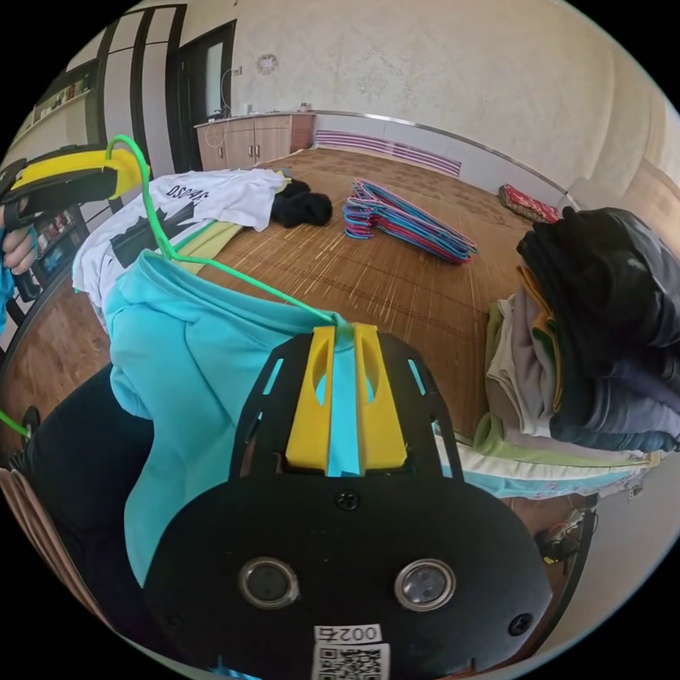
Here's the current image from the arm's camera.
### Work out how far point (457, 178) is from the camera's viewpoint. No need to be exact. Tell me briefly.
From where the picture was taken, point (457, 178) is about 61 inches away.

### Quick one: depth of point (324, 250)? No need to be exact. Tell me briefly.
In camera coordinates, point (324, 250) has a depth of 21 inches.

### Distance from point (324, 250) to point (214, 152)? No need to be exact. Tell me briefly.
Between point (214, 152) and point (324, 250), the distance is 100 inches.

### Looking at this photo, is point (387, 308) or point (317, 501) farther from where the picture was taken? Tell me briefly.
Of the pair point (387, 308) and point (317, 501), the one farther out is point (387, 308).

